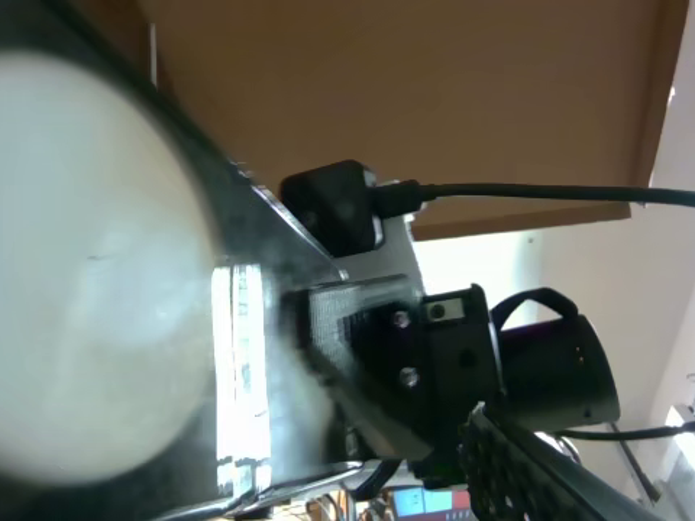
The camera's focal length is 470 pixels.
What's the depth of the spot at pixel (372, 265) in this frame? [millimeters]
About 219 millimeters.

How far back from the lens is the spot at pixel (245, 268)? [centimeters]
About 10.2 centimeters.

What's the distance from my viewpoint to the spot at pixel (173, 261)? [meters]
About 0.081 meters.

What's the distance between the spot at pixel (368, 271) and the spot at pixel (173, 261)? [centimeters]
About 14.3 centimeters.

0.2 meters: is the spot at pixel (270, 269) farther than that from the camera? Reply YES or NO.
NO.

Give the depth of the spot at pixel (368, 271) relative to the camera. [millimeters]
About 219 millimeters.

